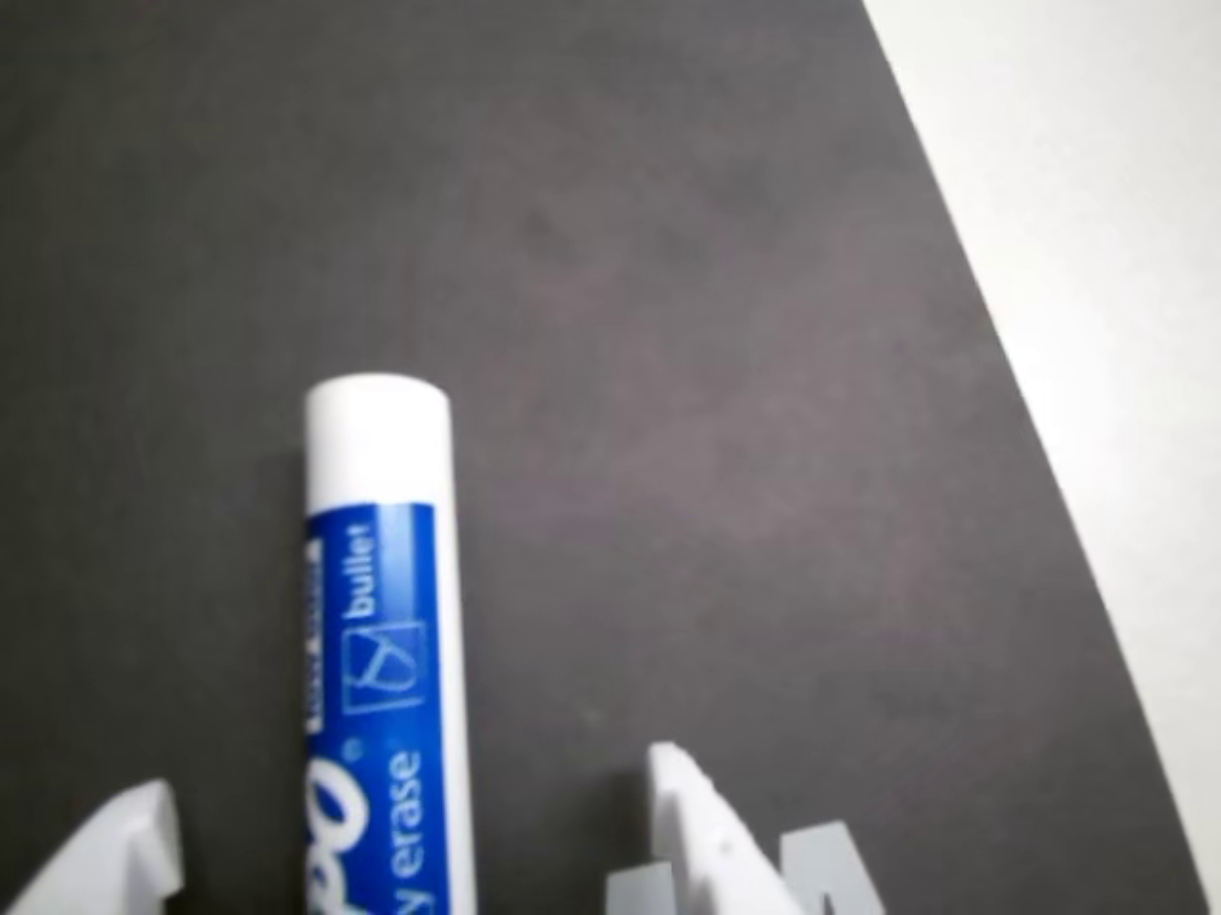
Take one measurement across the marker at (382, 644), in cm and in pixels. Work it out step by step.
True size: about 1.6 cm
Endpoints: (306, 644), (460, 644)
Apparent size = 460 - 306 = 154 px
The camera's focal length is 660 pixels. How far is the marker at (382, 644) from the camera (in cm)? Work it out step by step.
Distance = focal length * true size / apparent size = 660 * 1.6 / 154 = 6.9 cm
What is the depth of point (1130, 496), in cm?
10.3
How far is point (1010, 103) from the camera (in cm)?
12.1
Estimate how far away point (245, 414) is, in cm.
9.0
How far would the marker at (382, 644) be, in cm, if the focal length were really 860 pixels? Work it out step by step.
Distance = focal length * true size / apparent size = 860 * 1.6 / 154 = 8.9 cm
